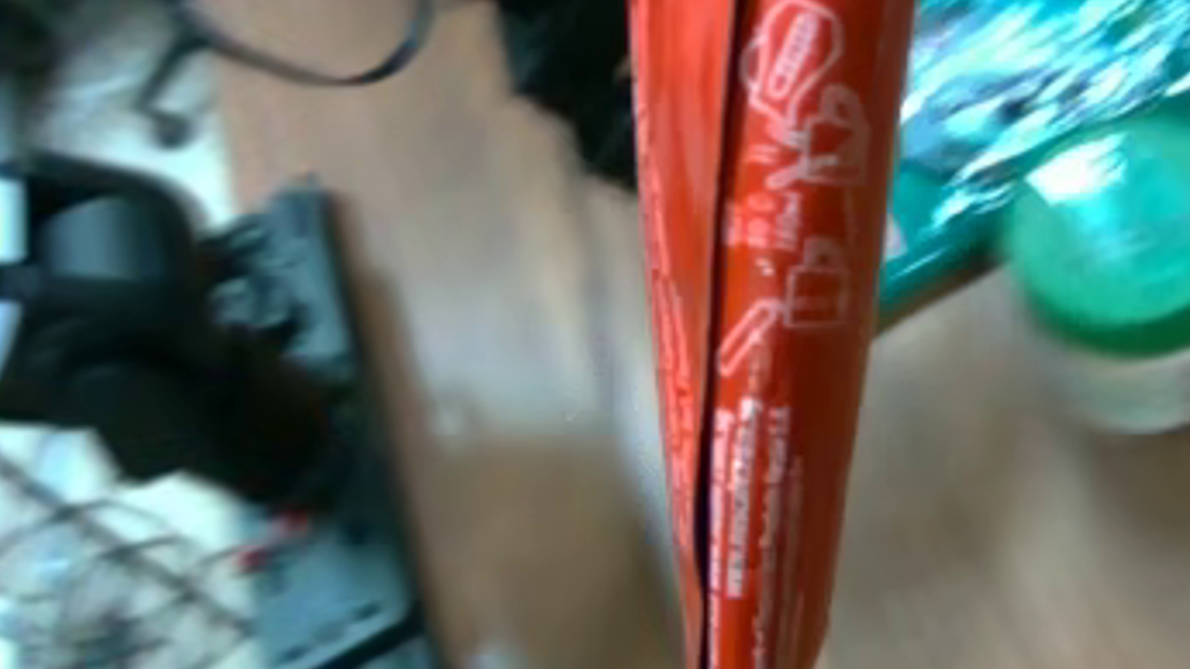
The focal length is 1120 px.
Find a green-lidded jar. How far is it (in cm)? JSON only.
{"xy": [1136, 232], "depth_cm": 29.4}
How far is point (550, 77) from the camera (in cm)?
27.3
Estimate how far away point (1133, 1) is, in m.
0.402
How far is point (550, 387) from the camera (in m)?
0.453
